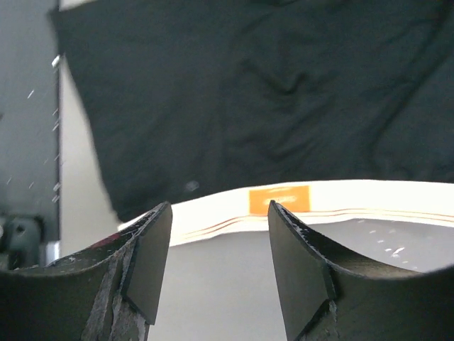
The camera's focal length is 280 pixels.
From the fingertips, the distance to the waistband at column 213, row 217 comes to 82mm.
